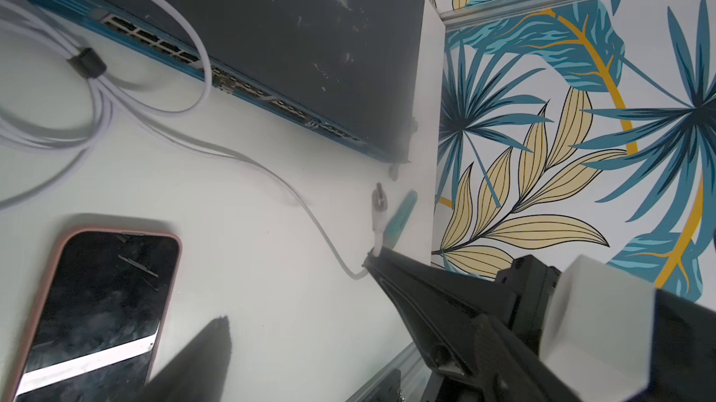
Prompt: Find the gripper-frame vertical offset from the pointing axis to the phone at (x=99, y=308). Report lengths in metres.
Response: 0.082 m down

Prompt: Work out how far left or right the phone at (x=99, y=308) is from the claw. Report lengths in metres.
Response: 0.164 m left

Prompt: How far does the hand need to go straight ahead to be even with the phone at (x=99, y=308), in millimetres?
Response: 71 mm

